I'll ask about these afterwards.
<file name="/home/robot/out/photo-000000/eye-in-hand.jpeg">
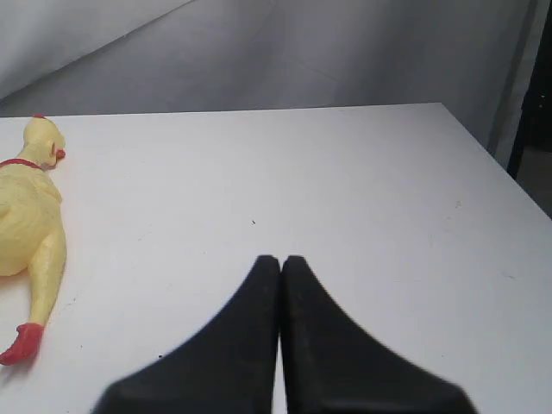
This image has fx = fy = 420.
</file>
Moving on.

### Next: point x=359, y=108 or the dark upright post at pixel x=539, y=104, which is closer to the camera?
point x=359, y=108

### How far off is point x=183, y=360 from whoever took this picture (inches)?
2.5

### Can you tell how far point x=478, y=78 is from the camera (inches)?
33.9

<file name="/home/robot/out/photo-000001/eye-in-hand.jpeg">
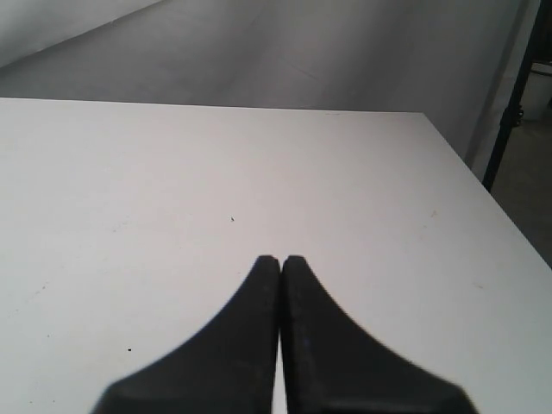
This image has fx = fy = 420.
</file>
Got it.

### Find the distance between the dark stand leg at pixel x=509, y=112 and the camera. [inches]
34.6

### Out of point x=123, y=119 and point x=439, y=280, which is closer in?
point x=439, y=280

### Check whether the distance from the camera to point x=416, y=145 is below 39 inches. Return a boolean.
True

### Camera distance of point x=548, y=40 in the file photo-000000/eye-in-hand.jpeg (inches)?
31.4

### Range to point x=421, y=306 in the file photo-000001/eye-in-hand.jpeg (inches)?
14.1

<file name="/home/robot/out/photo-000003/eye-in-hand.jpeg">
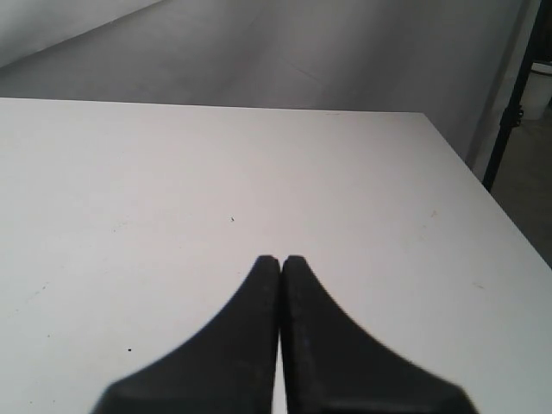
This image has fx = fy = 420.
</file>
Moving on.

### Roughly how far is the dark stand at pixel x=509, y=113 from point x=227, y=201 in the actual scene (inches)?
27.5

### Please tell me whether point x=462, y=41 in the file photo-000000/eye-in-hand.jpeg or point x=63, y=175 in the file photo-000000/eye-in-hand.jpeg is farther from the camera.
point x=462, y=41 in the file photo-000000/eye-in-hand.jpeg

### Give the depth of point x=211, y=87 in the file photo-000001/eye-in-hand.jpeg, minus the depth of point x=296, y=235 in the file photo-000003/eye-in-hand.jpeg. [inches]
17.4

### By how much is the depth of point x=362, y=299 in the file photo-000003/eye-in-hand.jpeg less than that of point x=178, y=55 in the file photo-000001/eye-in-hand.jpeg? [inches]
18.3

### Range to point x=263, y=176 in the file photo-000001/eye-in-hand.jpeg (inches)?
20.0

